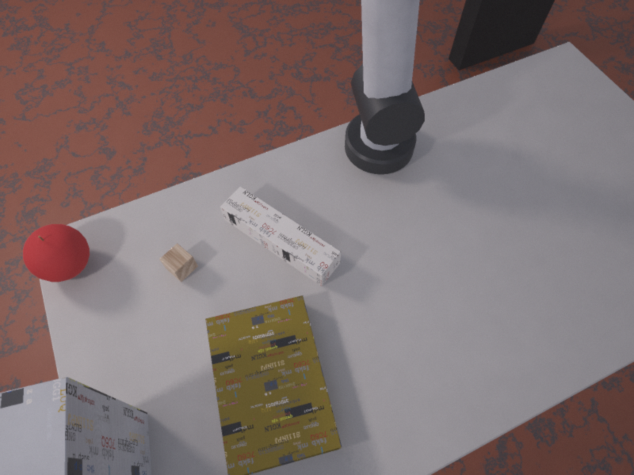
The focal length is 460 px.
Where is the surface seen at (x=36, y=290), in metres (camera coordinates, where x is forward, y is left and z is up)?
(1.367, 0.829, -0.156)

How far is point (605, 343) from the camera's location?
61.6cm

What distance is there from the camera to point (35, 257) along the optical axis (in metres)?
0.606

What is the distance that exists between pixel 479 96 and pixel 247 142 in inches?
38.07

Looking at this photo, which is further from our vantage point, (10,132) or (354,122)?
(10,132)

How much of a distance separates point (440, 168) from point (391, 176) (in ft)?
0.274

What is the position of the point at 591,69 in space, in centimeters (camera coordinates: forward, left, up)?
(86.6, -51.5, 31.6)

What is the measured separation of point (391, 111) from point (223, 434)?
1.524ft

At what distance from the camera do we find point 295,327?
1.955ft

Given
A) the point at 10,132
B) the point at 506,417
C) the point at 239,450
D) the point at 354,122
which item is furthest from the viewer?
the point at 10,132

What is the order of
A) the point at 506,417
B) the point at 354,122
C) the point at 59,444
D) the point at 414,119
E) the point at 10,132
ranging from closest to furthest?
the point at 59,444 < the point at 506,417 < the point at 414,119 < the point at 354,122 < the point at 10,132

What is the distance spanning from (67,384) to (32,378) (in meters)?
1.049

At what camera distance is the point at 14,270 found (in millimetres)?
1399

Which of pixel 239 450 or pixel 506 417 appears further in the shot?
pixel 506 417

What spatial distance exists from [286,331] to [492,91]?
1.908 feet

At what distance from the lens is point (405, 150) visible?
0.731m

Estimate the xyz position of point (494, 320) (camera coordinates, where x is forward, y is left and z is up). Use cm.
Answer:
(63.3, -24.3, -11.4)

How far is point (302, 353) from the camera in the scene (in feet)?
1.901

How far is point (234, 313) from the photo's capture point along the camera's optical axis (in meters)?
0.605

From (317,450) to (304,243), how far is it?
265mm

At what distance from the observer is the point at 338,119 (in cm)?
168.1

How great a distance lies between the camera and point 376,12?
522mm
